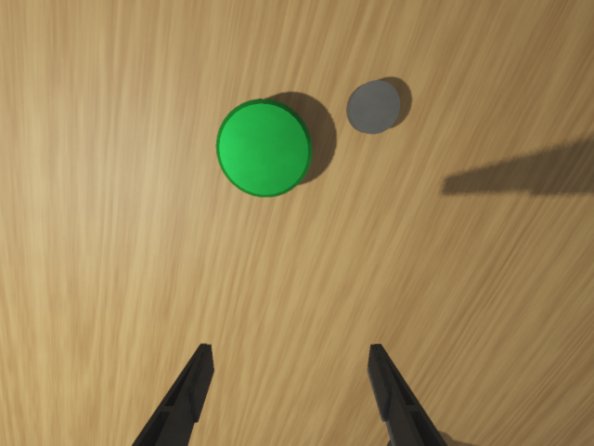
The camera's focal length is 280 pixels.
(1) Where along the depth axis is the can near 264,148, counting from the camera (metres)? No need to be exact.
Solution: around 0.24 m
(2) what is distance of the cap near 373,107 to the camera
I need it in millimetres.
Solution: around 246 mm
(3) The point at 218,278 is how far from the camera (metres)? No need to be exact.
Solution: around 0.33 m
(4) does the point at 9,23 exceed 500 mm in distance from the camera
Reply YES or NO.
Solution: NO
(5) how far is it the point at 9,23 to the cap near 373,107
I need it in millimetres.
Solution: around 318 mm
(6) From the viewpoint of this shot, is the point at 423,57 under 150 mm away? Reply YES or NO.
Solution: NO
